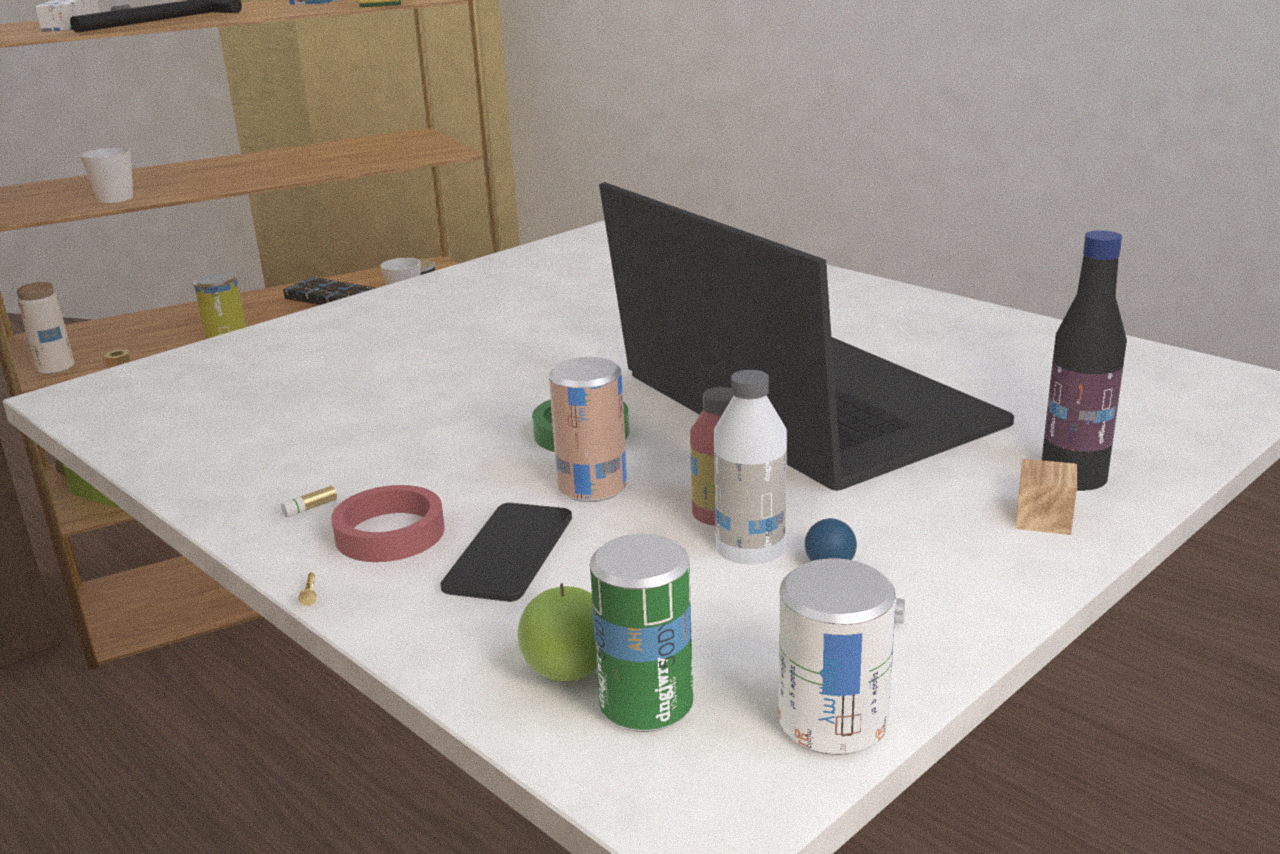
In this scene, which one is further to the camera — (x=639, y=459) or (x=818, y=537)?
(x=639, y=459)

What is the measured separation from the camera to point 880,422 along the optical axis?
4.012 ft

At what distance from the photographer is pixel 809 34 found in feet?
9.69

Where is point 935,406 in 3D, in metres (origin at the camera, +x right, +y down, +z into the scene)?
(0.306, -0.021, 1.255)

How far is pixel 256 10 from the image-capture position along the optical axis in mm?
2097

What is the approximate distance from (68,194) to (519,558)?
147.4 cm

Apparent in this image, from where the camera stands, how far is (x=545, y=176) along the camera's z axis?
3317 millimetres

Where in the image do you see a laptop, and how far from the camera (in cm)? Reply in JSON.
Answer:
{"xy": [778, 326], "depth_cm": 109.6}

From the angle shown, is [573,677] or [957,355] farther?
[957,355]

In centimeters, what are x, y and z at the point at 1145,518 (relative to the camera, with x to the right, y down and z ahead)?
(44.0, 8.0, 105.5)

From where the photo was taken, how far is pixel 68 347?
207.1cm

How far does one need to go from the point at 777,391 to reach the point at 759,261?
0.13m

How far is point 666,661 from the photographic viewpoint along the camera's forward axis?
800mm

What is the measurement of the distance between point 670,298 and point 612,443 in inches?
8.38

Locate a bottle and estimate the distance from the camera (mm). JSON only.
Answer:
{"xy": [1088, 368], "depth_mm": 1055}

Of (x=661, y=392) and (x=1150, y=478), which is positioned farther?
(x=661, y=392)

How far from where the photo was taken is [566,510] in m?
1.09

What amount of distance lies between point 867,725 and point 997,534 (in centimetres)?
31.8

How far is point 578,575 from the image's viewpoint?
1009 mm
